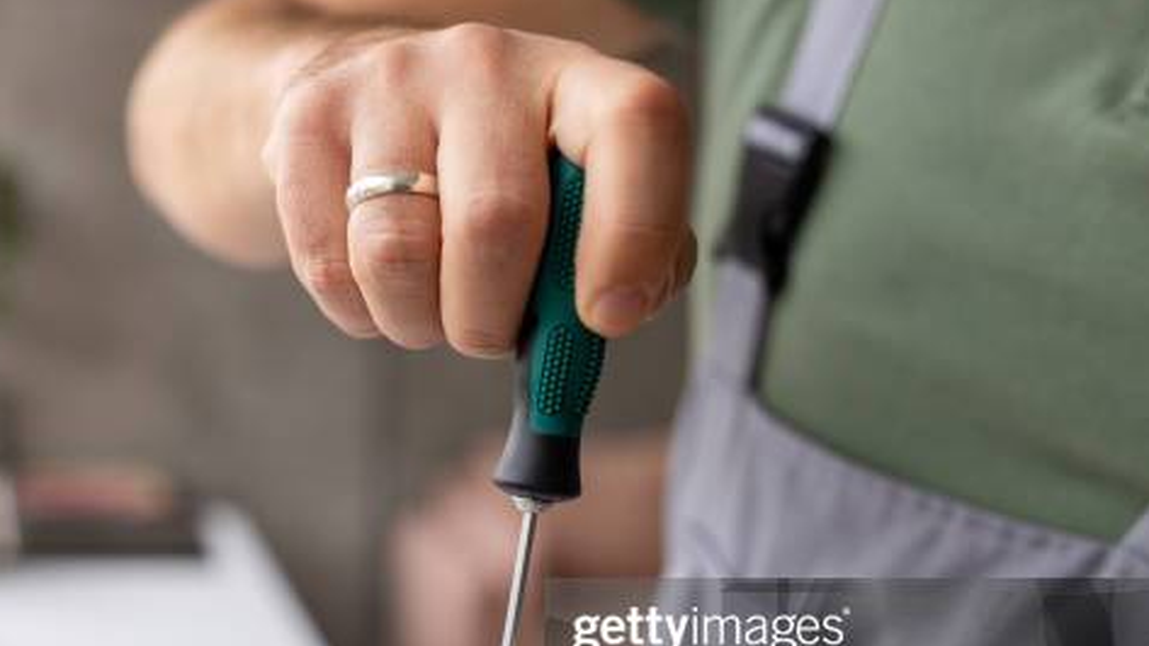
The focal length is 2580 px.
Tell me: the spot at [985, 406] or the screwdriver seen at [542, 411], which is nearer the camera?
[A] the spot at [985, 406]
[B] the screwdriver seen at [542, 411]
[B]

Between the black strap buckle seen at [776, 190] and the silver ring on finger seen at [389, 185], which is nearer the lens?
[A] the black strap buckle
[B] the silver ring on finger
[B]

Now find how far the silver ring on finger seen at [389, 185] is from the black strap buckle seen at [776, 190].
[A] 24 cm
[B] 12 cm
[A]

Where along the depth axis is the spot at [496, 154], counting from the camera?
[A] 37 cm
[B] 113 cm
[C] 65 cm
[C]

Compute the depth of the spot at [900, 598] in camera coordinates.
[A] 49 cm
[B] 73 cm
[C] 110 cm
[B]

